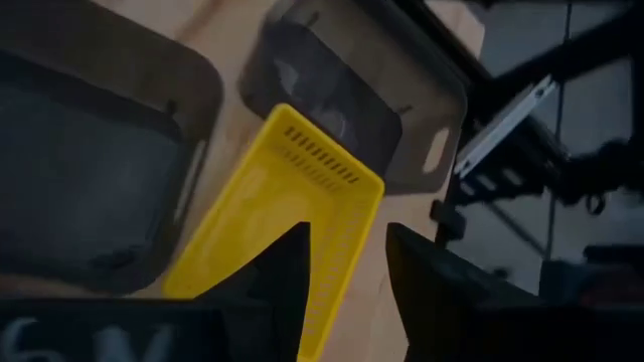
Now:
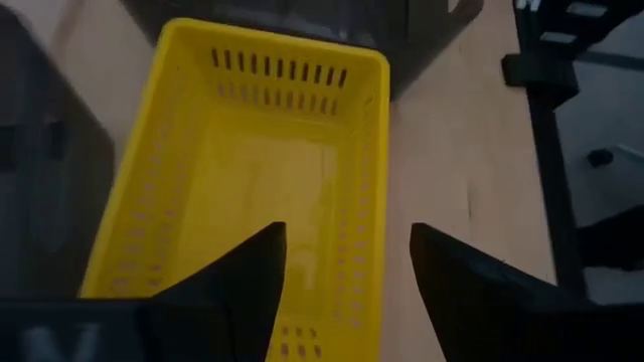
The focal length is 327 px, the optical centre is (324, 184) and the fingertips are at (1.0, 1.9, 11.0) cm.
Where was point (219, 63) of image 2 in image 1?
[289, 135]
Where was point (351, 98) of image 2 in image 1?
[351, 192]
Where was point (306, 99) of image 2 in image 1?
[322, 177]
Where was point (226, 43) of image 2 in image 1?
[303, 130]
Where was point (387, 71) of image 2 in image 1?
[382, 194]
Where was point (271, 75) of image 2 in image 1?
[314, 157]
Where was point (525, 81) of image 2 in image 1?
[440, 220]
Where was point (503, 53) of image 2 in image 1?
[435, 198]
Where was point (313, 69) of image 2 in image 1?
[341, 168]
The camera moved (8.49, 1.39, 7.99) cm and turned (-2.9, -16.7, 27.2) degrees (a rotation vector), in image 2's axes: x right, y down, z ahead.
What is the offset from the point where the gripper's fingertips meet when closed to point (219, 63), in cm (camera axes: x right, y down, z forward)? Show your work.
Same point in image 1: (289, 135)
Lens distortion: small
With the camera's turn undone = (289, 135) rotated by (2.9, 16.7, -27.2) degrees = (359, 118)
Shift in x = 359 - 219 = 140 px
Pixels from centre = 359 - 324 = 35 px
Depth = (focal length * move right - pixels from centre * move ahead) / shift = (327 * 8.49 - 35 * 7.99) / 140 = (2776.23 - 279.65) / 140 = 2496.58 / 140 = 17.8 cm
Right of the camera = (x - centre x) * depth / focal length = (219 - 324) * 17.8 / 327 = -5.7 cm
Down from the camera = (y - centre y) * depth / focal length = (63 - 184) * 17.8 / 327 = -6.6 cm
Offset = (right, down, depth) - fingertips = (-5.7, -6.6, 17.8) - (1.0, 1.9, 11.0) = (-6.7, -8.5, 6.8) cm
Is that point where the fingertips would close? no
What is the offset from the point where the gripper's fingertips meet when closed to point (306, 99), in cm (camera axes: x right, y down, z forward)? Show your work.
Same point in image 1: (322, 177)
Lens distortion: small
With the camera's turn undone = (322, 177) rotated by (2.9, 16.7, -27.2) degrees = (409, 139)
Shift in x = 409 - 306 = 103 px
Pixels from centre = 409 - 324 = 85 px
Depth = (focal length * move right - pixels from centre * move ahead) / shift = (327 * 8.49 - 85 * 7.99) / 103 = (2776.23 - 679.15) / 103 = 2097.08 / 103 = 20.4 cm
Right of the camera = (x - centre x) * depth / focal length = (306 - 324) * 20.4 / 327 = -1.1 cm
Down from the camera = (y - centre y) * depth / focal length = (99 - 184) * 20.4 / 327 = -5.3 cm
Offset = (right, down, depth) - fingertips = (-1.1, -5.3, 20.4) - (1.0, 1.9, 11.0) = (-2.1, -7.2, 9.4) cm
Is that point where the fingertips would close? no
